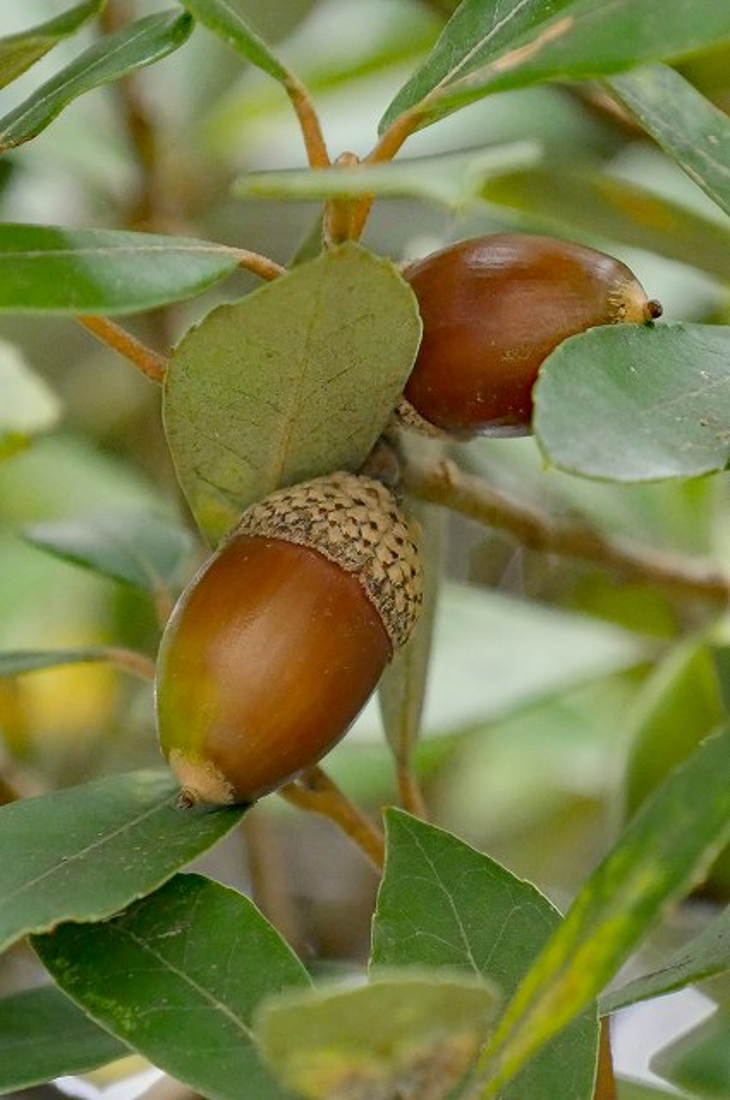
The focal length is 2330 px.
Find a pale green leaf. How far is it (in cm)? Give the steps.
Pixel: (289, 382)
Edge pixels: (182, 485), (399, 275)
Size in the image = √((399 - 182)² + (485 - 275)²) = 302 px
Actual size ≈ 2.1 cm
Distance = focal length · actual size / size in the image = 2330 · 2.1 / 302 = 16.2 cm
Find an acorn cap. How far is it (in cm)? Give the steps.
Pixel: (351, 538)
Edge pixels: (280, 488), (421, 592)
Size in the image = √((421 - 280)² + (592 - 488)²) = 175 px
Actual size ≈ 1.3 cm
Distance = focal length · actual size / size in the image = 2330 · 1.3 / 175 = 17.3 cm
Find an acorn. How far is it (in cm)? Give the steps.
Pixel: (284, 638)
Edge pixels: (184, 803), (380, 483)
Size in the image = √((380 - 184)² + (803 - 483)²) = 375 px
Actual size ≈ 2.6 cm
Distance = focal length · actual size / size in the image = 2330 · 2.6 / 375 = 16.2 cm
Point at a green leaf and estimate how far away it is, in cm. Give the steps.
Pixel: (395, 176)
Edge pixels: (234, 189), (536, 158)
Size in the image = √((536 - 234)² + (189 - 158)²) = 304 px
Actual size ≈ 2.0 cm
Distance = focal length · actual size / size in the image = 2330 · 2.0 / 304 = 15.3 cm
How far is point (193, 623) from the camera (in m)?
0.164
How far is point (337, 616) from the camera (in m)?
0.167
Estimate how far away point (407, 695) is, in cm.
19.7
